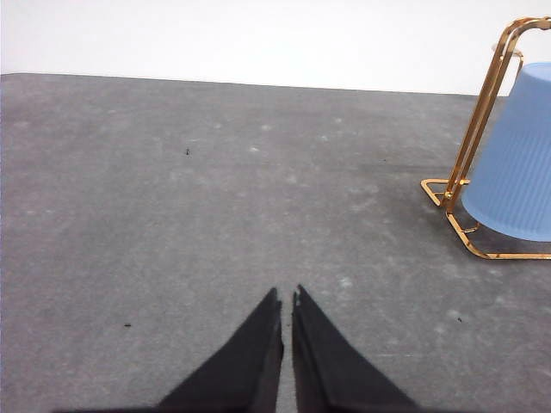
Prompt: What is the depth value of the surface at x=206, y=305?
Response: around 26.3cm

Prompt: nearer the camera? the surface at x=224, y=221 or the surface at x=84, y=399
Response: the surface at x=84, y=399

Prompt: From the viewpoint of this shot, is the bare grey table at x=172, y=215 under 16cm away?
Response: no

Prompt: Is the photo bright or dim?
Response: The photo is brightly and fairly evenly lit.

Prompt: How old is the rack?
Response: Can't tell from the photo

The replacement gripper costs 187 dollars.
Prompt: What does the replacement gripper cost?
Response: 187 dollars

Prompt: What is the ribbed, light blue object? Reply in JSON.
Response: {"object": "cup"}

